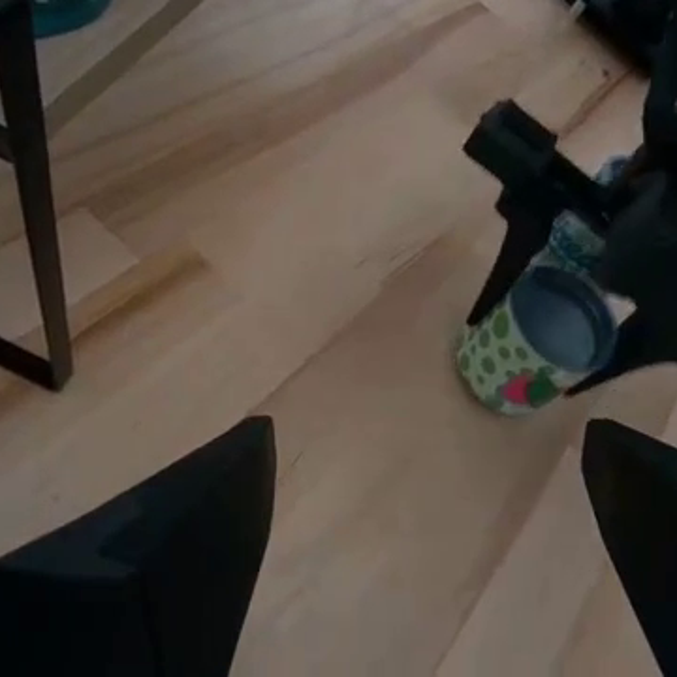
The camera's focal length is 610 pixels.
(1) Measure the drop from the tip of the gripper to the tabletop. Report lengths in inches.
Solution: 7 inches
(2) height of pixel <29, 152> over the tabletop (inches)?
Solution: 6 inches
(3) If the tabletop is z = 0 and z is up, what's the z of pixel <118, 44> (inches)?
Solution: 6 inches
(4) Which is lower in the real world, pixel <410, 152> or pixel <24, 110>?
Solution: Pixel <410, 152>
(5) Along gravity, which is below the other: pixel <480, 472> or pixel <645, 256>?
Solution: Pixel <480, 472>
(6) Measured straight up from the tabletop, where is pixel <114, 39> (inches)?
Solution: 6 inches
